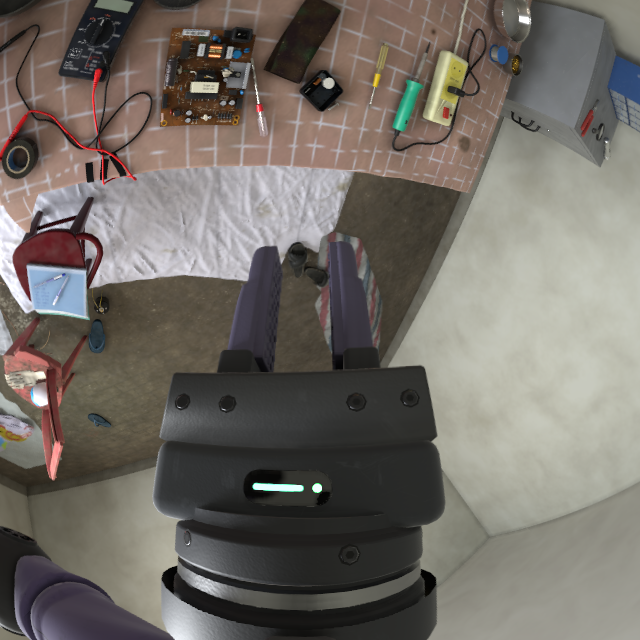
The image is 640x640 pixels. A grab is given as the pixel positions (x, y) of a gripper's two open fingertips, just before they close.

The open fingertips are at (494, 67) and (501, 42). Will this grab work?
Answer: Yes

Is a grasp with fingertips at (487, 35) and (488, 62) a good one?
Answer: No

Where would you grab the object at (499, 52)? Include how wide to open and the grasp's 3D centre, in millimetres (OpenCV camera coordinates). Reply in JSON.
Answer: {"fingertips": [[495, 65], [496, 41]], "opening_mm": 70, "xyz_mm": [430, -651, 400]}

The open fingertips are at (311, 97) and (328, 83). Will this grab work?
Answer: No

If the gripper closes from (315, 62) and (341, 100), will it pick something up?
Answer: Yes

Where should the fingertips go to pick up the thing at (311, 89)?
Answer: [[303, 106], [336, 75]]

